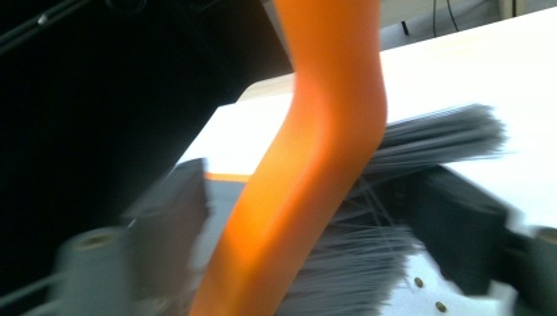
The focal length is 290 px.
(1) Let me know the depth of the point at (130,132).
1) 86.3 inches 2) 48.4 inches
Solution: 2
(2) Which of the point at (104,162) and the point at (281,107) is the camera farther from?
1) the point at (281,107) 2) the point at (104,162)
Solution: 2
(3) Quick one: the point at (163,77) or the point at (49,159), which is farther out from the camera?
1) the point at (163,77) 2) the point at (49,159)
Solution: 1
